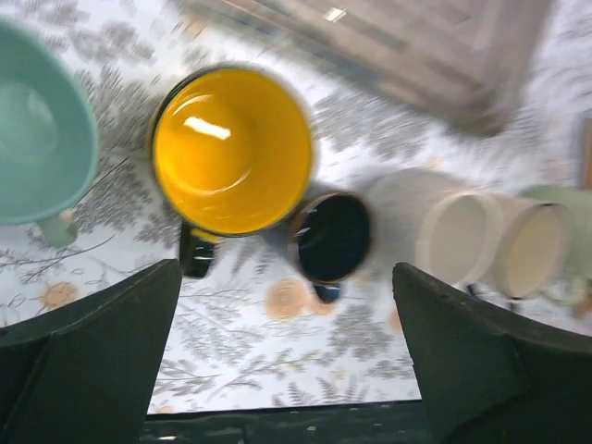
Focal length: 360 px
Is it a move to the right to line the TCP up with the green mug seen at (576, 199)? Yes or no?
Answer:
Yes
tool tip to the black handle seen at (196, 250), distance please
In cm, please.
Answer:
I estimate 7.4 cm.
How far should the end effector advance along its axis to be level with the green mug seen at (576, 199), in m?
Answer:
That'd be 0.176 m.
